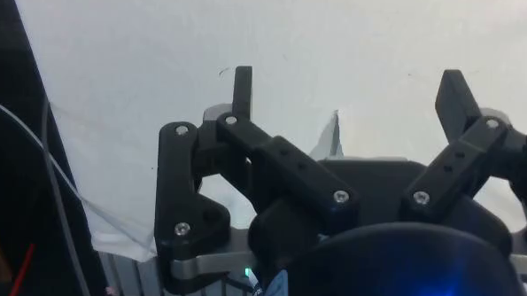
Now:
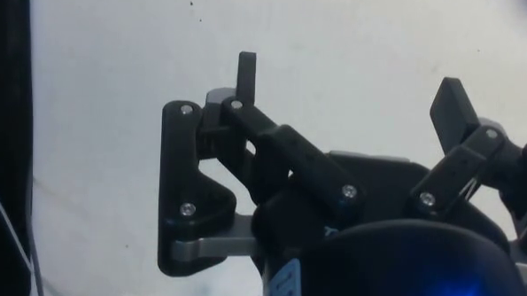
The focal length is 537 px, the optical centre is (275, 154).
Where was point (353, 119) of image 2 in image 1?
[325, 17]
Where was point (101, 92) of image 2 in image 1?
[83, 28]
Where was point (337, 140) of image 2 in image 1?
[314, 42]
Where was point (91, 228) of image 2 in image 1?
[116, 155]
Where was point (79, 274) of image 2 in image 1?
[119, 197]
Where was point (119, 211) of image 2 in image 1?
[134, 137]
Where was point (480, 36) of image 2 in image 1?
out of view
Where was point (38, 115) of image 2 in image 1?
[38, 58]
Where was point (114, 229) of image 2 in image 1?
[135, 154]
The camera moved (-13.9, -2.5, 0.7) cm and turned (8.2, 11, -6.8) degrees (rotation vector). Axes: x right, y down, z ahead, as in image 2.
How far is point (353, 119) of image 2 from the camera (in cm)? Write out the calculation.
In image 1: (325, 17)
Lens distortion: small
Without the rotation = (325, 17) rotated by (-8.2, -11, 6.8) degrees = (233, 97)
Disparity in x = 233 - 353 = -120 px
Pixels from centre = 233 - 275 = -42 px
Depth = (focal length * move right - pixels from centre * move ahead) / disparity = (537 * (-13.9) - (-42) * 0.7) / (-120) = (-7464.3 - (-29.4)) / (-120) = -7434.9 / (-120) = 62.0 cm
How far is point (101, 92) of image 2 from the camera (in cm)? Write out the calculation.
In image 1: (83, 28)
Lens distortion: small
Without the rotation = (83, 28) rotated by (-8.2, -11, 6.8) degrees = (-23, 70)
Disparity in x = -23 - 101 = -124 px
Pixels from centre = -23 - 275 = -298 px
Depth = (focal length * move right - pixels from centre * move ahead) / disparity = (537 * (-13.9) - (-298) * 0.7) / (-124) = (-7464.3 - (-208.6)) / (-124) = -7255.7 / (-124) = 58.5 cm
